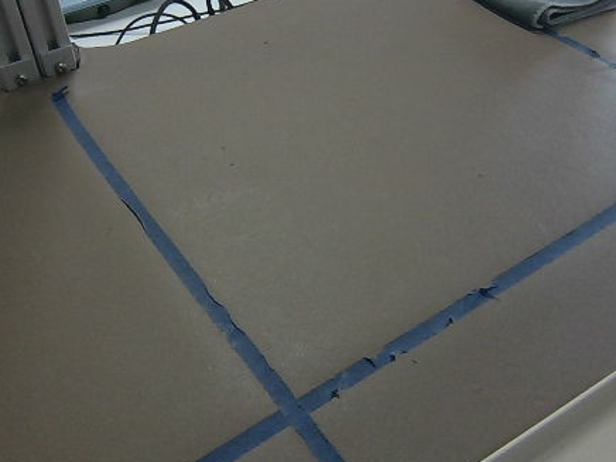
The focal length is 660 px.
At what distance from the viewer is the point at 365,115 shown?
0.49m

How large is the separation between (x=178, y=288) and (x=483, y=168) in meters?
0.22

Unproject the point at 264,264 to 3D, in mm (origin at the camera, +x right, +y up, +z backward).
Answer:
(-25, -20, -381)

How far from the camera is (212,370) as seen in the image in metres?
0.33

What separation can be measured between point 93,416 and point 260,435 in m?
0.08

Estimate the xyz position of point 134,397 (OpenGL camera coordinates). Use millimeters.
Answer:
(-84, -81, -320)

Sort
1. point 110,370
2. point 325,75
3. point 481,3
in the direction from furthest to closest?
point 481,3 > point 325,75 > point 110,370

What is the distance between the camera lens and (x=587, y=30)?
0.57 meters

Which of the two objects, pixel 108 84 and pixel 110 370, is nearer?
pixel 110 370

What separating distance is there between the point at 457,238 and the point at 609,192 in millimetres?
109

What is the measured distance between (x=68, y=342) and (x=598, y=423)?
0.860 feet

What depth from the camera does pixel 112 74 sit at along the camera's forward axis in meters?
0.54

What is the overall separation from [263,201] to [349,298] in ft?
0.32

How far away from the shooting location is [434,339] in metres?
0.34

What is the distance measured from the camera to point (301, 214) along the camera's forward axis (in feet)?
1.35

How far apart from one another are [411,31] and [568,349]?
344 millimetres

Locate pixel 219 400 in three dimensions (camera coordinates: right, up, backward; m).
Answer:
(-0.043, -0.082, -0.318)

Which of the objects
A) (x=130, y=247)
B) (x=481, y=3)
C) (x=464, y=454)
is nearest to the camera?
(x=464, y=454)

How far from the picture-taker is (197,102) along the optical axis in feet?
1.67

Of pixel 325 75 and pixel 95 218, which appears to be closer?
pixel 95 218

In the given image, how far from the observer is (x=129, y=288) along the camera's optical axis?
37.2 cm

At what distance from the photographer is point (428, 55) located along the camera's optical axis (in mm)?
549
